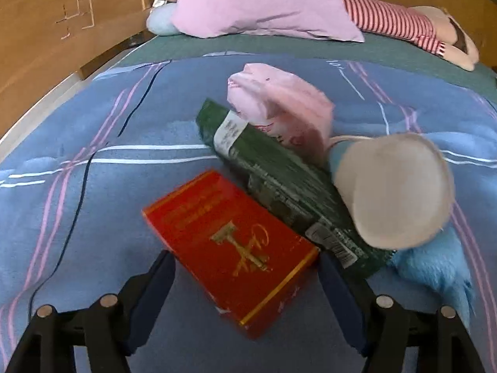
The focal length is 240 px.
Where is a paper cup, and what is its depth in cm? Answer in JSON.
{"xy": [395, 195], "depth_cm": 8.6}
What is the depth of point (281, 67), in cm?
32.6
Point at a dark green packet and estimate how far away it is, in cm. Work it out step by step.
Position in the image: (286, 183)
Edge pixels: (269, 211), (312, 164)
Apparent size = sqrt((312 - 269)^2 + (211 - 164)^2) = 64 px
True size ≈ 3.4 cm
Depth = focal length * true size / apparent size = 240 * 3.4 / 64 = 12.8 cm
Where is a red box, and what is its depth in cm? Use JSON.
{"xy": [226, 245], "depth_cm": 11.3}
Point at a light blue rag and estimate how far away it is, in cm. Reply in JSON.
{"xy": [439, 268], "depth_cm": 9.8}
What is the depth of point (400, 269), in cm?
11.5
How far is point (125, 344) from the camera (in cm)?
5.6
